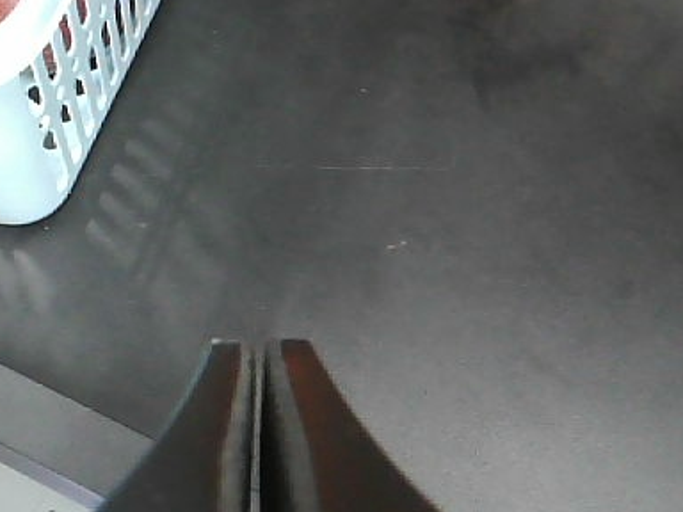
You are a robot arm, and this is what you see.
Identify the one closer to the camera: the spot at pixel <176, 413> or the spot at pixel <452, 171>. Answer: The spot at pixel <176, 413> is closer.
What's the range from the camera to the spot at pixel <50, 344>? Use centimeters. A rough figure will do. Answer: Close to 37 centimetres.
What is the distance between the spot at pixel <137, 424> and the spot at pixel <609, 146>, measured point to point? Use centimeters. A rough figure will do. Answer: It comes to 24 centimetres.
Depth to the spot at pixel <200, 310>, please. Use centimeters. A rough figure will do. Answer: Estimated at 37 centimetres.
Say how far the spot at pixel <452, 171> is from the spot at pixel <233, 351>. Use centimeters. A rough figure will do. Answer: Around 31 centimetres, point to point.
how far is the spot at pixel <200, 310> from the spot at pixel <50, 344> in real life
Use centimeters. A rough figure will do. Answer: Around 6 centimetres, point to point.
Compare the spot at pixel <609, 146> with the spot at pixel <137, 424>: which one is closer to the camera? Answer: The spot at pixel <137, 424>, I think.
